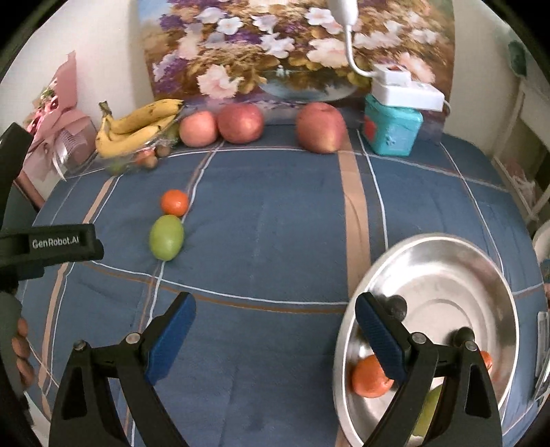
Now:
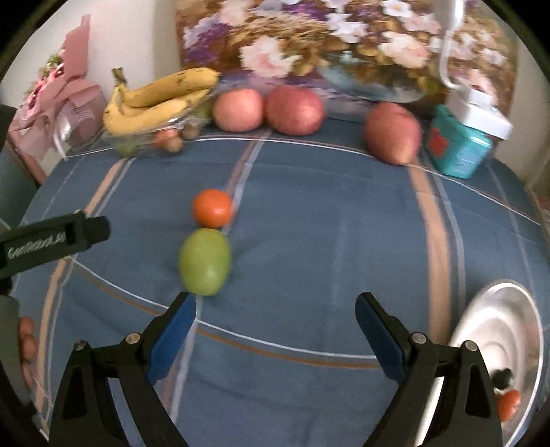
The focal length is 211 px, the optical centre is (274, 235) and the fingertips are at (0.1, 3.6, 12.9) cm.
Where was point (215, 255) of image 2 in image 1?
[173, 231]
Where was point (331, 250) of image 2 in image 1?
[256, 223]
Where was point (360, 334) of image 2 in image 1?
[277, 283]
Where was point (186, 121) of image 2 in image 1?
[157, 142]
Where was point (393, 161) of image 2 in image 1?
[322, 150]
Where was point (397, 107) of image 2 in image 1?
[319, 104]
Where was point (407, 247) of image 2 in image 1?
[324, 215]
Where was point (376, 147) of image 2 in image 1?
[305, 141]
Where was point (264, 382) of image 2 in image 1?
[201, 321]
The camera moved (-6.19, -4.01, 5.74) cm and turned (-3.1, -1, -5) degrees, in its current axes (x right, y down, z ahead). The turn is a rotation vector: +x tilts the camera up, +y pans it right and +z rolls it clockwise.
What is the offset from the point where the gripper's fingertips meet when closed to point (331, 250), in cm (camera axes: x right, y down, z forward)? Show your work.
Match in image 1: (256, 223)
Lens distortion: small
Without the rotation = (256, 223) rotated by (3.1, 1, 5) degrees = (261, 210)
Disparity in x = 261 - 331 = -70 px
Pixels from centre = 261 - 274 = -13 px
Depth = (focal length * move right - pixels from centre * move ahead) / disparity = (211 * (-6.19) - (-13) * 5.74) / (-70) = (-1306.09 - (-74.62)) / (-70) = -1231.47 / (-70) = 17.6 cm
Right of the camera ≈ 5.0 cm
Down from the camera ≈ 1.2 cm
From the fingertips = (right, down, depth) - fingertips = (5.0, 1.2, 17.6) - (0.1, 3.6, 12.9) = (4.9, -2.4, 4.7) cm
Between the fingers? no
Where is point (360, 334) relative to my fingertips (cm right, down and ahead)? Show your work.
Match in image 1: (277, 283)
Lens distortion: too large to triangulate
Depth by eye ≈ 13.6 cm
Right of the camera ≈ 6.4 cm
Down from the camera ≈ 7.4 cm
From the fingertips = (right, down, depth) - fingertips = (6.4, 7.4, 13.6) - (0.1, 3.6, 12.9) = (6.3, 3.8, 0.7) cm
Between the fingers? no
